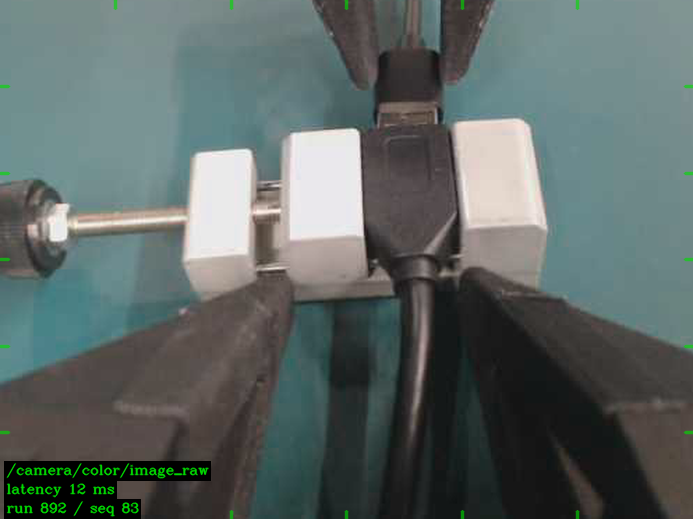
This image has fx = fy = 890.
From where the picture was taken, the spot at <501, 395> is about 5.1 inches away.
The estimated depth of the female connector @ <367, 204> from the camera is 6.2 inches.
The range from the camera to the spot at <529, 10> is 7.7 inches.
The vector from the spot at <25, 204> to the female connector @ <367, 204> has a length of 2.3 inches.
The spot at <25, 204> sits 5.8 inches from the camera.
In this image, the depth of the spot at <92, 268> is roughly 6.5 inches.
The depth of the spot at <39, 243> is 5.9 inches.
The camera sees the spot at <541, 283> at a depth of 6.2 inches.
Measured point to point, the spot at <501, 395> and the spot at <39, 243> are 3.2 inches apart.
